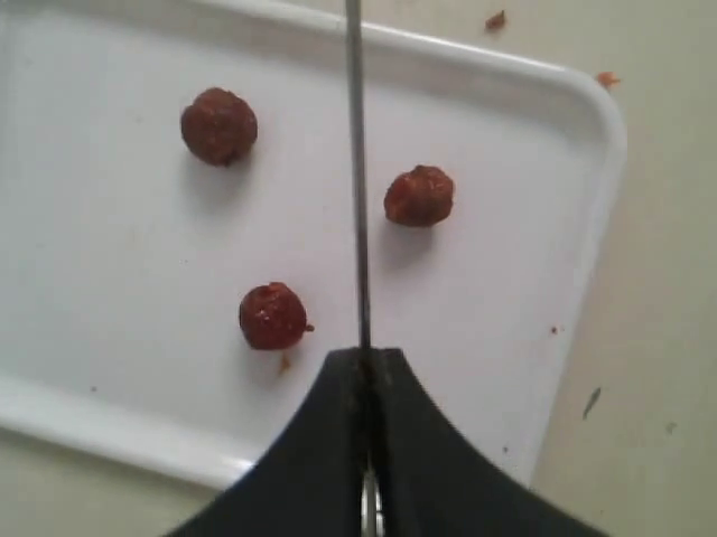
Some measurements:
Looking through the camera, the spot at 715,68 is about 0.210 m away.
The spot at 658,161 has a depth from the camera of 0.215 m.
From the viewpoint of this photo, the spot at 332,34 is 0.217 m away.
The spot at 83,308 appears at a camera distance of 0.239 m.
